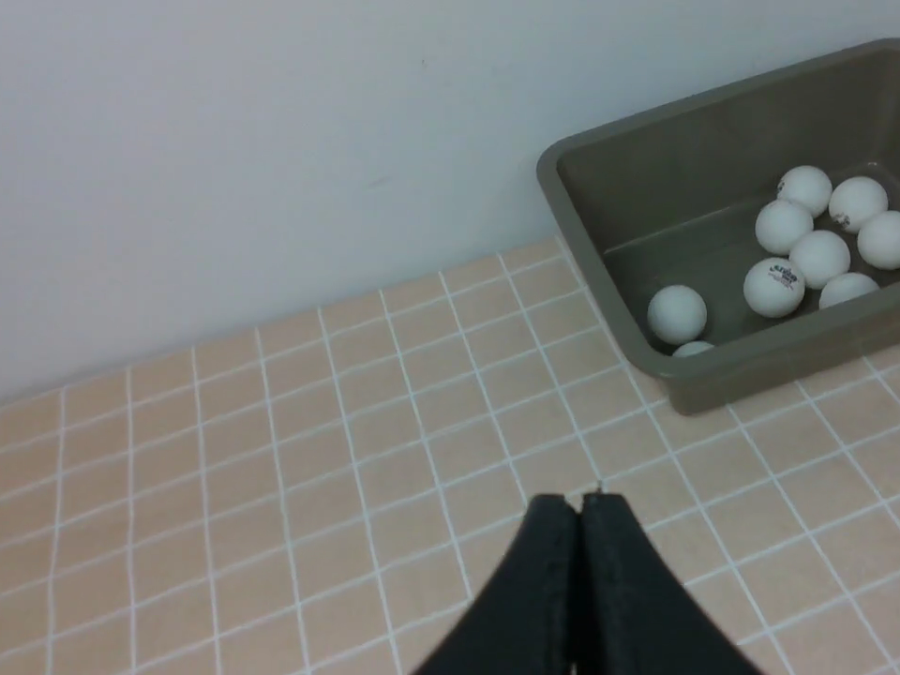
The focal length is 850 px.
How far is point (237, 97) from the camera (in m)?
0.530
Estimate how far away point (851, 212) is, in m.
0.609
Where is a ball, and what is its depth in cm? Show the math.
Location: (784, 218)
Opposite edges: (760, 244), (801, 205)
Size in pixels = sqrt((801 - 760)^2 + (244 - 205)^2) = 57 px
Actual size ≈ 3.9 cm
Distance from the camera = focal length * actual size / size in pixels = 850 * 3.9 / 57 = 58.2 cm
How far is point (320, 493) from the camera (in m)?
0.555
